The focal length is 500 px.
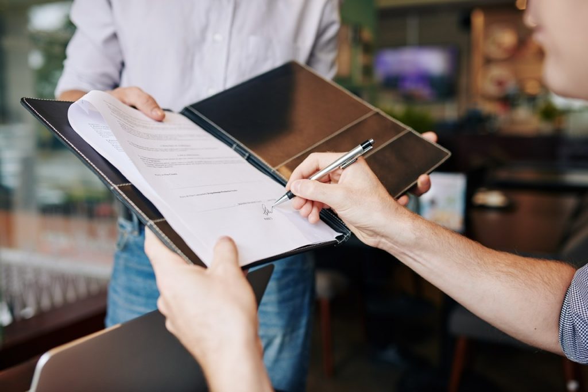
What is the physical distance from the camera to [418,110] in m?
2.71

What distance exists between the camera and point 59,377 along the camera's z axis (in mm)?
535

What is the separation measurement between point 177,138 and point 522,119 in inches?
284

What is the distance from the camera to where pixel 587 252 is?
58.1 inches

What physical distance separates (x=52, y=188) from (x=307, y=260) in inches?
67.3

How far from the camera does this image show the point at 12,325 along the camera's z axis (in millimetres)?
1587

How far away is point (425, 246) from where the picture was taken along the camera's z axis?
0.78 m

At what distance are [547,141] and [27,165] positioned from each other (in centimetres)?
505

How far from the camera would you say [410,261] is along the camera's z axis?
797 mm

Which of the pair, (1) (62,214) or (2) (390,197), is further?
(1) (62,214)

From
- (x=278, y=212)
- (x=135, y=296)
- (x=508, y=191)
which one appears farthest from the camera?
(x=508, y=191)

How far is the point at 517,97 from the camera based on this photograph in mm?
7086

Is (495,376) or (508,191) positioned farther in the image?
(508,191)

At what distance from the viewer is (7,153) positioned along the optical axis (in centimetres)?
209

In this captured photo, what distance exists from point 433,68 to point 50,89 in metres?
6.85

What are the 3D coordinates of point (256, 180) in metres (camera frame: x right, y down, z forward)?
(-0.05, -0.02, 0.72)

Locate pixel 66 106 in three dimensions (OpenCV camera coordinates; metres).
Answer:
(-0.29, -0.11, 0.64)

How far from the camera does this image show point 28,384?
68 centimetres

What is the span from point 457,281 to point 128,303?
60cm

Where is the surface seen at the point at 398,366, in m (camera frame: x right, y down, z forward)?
(0.50, 0.81, 2.37)

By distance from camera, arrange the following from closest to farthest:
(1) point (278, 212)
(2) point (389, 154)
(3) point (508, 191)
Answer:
1. (1) point (278, 212)
2. (2) point (389, 154)
3. (3) point (508, 191)

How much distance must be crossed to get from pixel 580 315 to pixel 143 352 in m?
0.65

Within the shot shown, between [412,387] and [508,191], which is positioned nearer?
[412,387]
